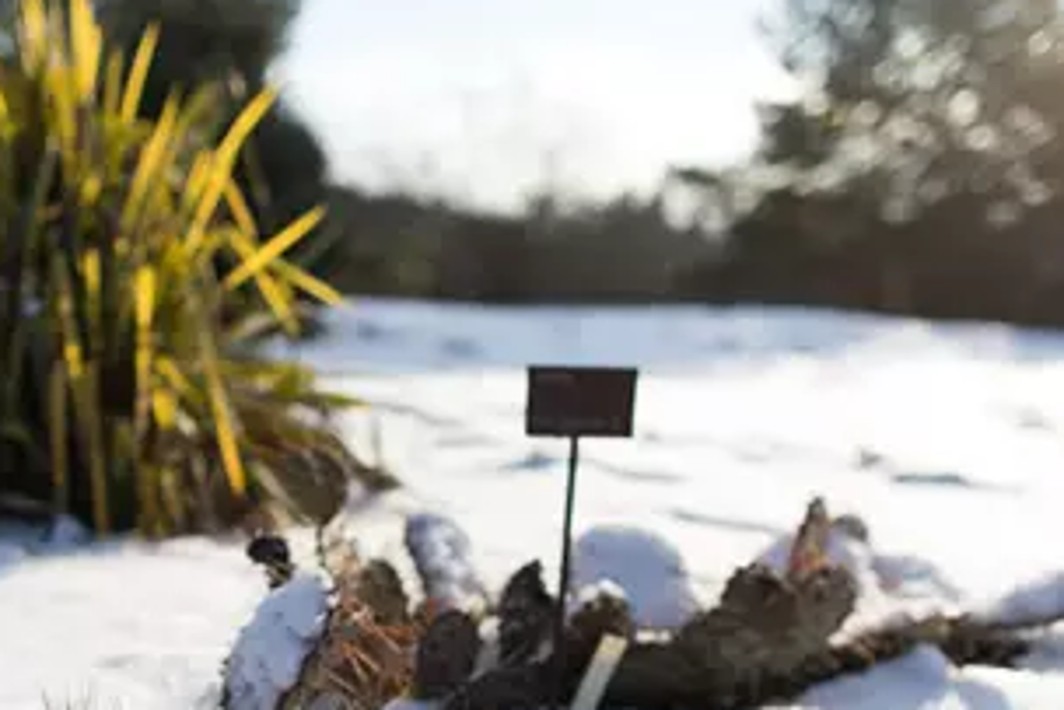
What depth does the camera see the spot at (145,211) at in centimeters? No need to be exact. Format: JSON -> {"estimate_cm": 235}
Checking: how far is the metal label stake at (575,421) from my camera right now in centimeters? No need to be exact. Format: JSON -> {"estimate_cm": 150}
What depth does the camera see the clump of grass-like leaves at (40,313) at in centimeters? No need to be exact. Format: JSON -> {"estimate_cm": 225}
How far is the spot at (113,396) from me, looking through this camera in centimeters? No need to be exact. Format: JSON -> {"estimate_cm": 229}
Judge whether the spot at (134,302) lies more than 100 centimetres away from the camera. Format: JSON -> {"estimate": true}
